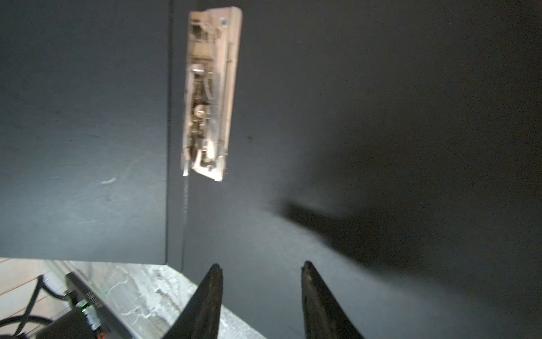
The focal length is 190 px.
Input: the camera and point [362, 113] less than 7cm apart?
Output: no
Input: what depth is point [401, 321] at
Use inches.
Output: 3.9
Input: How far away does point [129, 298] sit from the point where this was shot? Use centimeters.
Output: 25.6
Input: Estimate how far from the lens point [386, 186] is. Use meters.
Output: 0.090
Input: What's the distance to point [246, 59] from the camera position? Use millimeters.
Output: 110
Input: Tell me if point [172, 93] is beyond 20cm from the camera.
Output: no
